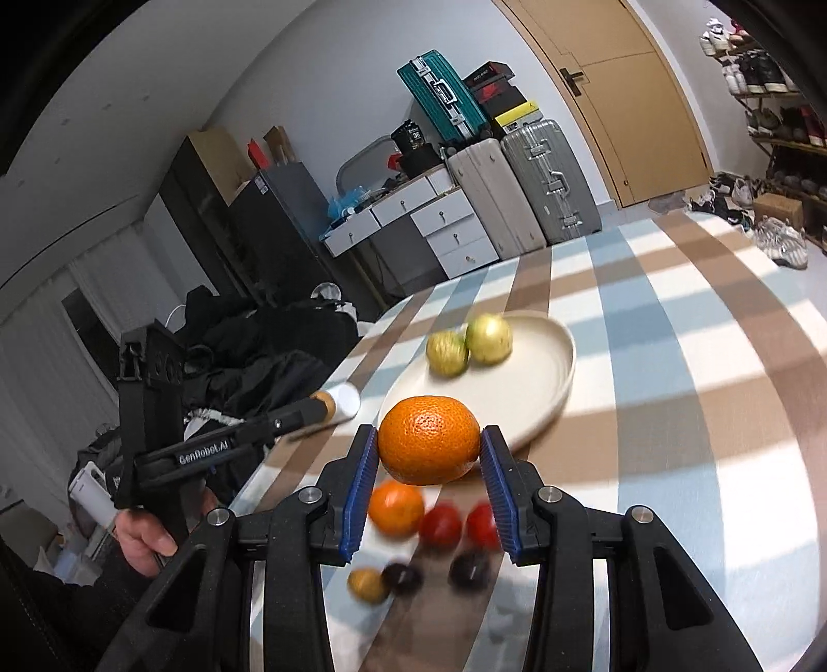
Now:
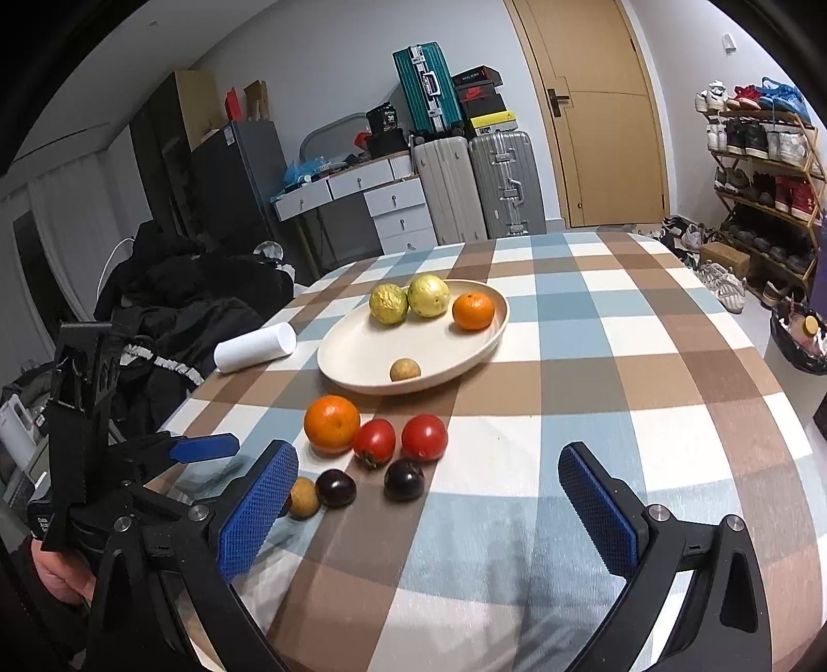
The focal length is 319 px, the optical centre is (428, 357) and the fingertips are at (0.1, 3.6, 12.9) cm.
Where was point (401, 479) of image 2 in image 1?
[466, 574]
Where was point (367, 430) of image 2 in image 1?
[430, 520]
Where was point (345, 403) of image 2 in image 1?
[406, 489]
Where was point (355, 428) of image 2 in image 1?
[419, 515]
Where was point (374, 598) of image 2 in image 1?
out of view
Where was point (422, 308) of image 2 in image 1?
[484, 352]
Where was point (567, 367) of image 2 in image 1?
[646, 411]
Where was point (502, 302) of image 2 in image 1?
[566, 336]
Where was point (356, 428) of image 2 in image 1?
[420, 515]
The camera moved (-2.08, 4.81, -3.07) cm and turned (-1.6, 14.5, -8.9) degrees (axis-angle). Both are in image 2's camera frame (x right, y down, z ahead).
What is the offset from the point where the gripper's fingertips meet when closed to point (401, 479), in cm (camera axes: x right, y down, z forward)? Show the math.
Match in image 1: (466, 574)
Lens distortion: too large to triangulate
Depth ≈ 19.0 cm
Right of the camera ≈ -1.7 cm
Down from the camera ≈ 7.6 cm
Offset = (right, down, depth) - fingertips = (-1.7, 7.6, 19.0) - (0.1, 3.6, 12.9) = (-1.8, 4.0, 6.1) cm
Between the fingers? no
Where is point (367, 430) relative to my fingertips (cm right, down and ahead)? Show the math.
Match in image 1: (430, 520)
Lens distortion: too large to triangulate
Depth ≈ 22.3 cm
Right of the camera ≈ -4.4 cm
Down from the camera ≈ 5.2 cm
Offset = (right, down, depth) - fingertips = (-4.4, 5.2, 22.3) - (0.1, 3.6, 12.9) = (-4.5, 1.6, 9.4) cm
Between the fingers? no
